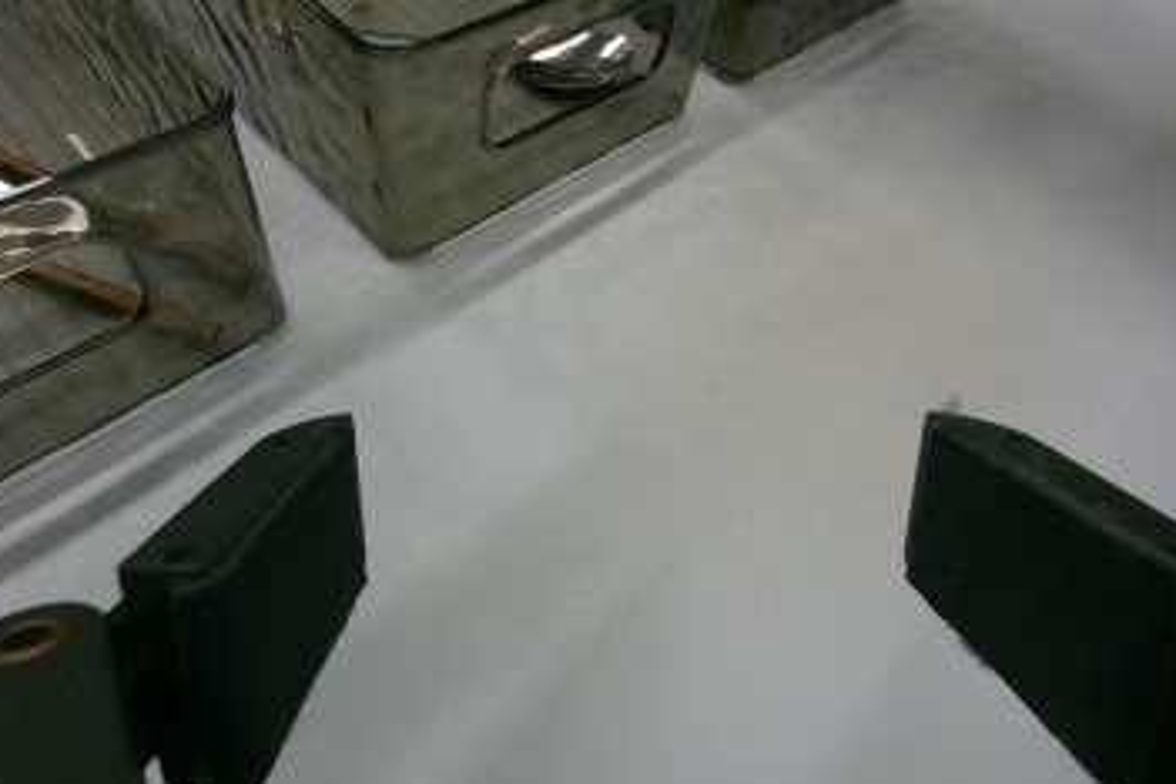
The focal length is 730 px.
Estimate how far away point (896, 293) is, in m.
0.267
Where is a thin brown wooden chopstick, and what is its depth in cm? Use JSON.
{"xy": [98, 293], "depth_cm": 21.0}
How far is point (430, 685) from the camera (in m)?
0.173
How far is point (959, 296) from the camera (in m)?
0.270
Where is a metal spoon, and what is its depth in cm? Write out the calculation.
Position in the image: (581, 61)
Edge pixels: (525, 81), (630, 46)
Size in pixels = √((630 − 525)² + (81 − 46)²) = 111 px
True size ≈ 4.4 cm
Distance = focal length × true size ÷ size in pixels = 730 × 4.4 ÷ 111 = 28.9 cm
